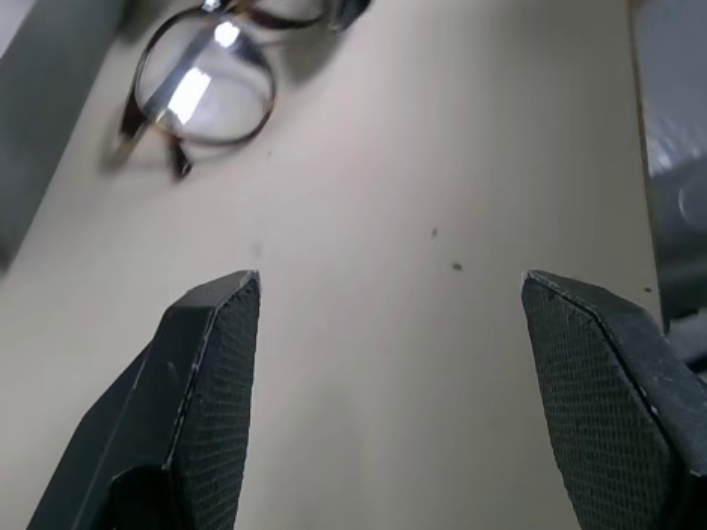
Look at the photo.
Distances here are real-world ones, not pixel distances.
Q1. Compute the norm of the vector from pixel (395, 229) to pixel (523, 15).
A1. roughly 12.3 cm

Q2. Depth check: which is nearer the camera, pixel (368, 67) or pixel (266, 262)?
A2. Pixel (266, 262) is closest.

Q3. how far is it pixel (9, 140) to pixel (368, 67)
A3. 12.7 cm

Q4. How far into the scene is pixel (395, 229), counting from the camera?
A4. Approximately 18.1 cm.

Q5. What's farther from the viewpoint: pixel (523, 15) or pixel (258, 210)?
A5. The farther one is pixel (523, 15).

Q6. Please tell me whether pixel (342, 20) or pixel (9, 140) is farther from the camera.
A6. My answer is pixel (342, 20).

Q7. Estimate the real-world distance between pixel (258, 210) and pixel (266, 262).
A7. The distance is about 2.1 cm.

